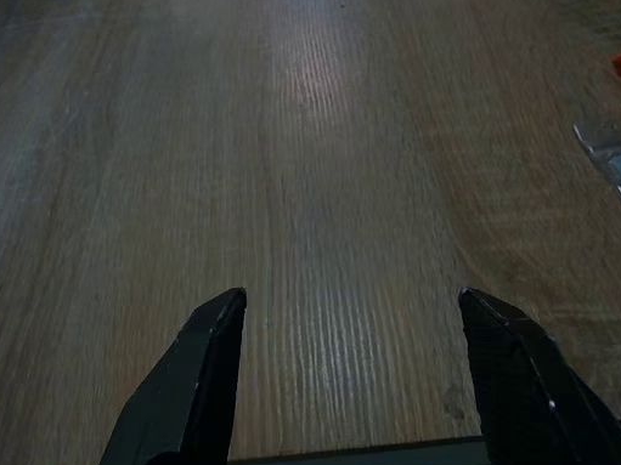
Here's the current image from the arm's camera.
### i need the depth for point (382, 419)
roughly 16.0 centimeters

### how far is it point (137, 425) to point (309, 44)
roughly 28.4 centimeters

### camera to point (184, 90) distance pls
roughly 30.2 centimeters

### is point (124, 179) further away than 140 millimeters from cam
yes

